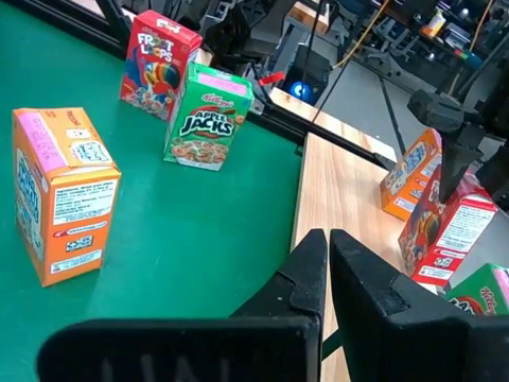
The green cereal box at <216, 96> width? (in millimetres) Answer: 74 millimetres
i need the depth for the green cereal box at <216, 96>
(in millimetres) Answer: 381 millimetres
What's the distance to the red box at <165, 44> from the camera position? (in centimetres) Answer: 42.3 centimetres
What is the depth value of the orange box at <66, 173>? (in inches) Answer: 8.2 inches
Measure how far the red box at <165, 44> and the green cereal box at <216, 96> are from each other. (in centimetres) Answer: 11.3 centimetres
